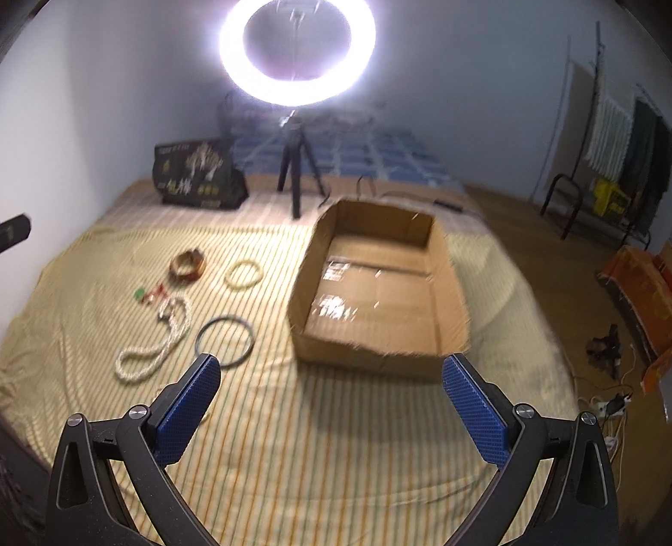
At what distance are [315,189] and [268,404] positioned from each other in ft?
1.594

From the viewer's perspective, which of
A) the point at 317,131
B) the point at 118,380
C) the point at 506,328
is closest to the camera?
the point at 118,380

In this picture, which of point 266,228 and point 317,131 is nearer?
point 266,228

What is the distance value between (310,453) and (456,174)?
1920 mm

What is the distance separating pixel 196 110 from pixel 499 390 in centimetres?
123.4

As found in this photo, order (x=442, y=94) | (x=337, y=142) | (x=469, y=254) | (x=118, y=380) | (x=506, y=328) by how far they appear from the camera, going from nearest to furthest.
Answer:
(x=118, y=380), (x=506, y=328), (x=469, y=254), (x=337, y=142), (x=442, y=94)

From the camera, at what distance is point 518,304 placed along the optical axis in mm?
336

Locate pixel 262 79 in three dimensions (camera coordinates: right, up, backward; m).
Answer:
(-0.126, 0.340, -0.359)

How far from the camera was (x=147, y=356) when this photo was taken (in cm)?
24.6

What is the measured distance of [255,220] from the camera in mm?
468

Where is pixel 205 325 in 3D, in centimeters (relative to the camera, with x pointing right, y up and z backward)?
(-15.6, -6.3, -28.5)

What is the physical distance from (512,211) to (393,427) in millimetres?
1754

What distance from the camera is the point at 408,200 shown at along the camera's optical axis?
573mm

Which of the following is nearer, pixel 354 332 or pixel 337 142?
pixel 354 332

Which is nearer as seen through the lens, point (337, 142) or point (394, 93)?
point (337, 142)

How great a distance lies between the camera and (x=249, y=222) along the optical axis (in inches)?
18.26

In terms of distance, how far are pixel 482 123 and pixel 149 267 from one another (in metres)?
1.938

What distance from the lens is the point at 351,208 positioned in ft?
1.355

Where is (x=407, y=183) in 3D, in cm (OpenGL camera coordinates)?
(19.2, 24.0, -66.0)

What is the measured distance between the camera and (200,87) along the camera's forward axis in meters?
0.807

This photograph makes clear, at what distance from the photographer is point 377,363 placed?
0.726 ft

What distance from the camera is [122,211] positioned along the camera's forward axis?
498mm

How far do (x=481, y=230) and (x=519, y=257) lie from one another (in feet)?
2.643
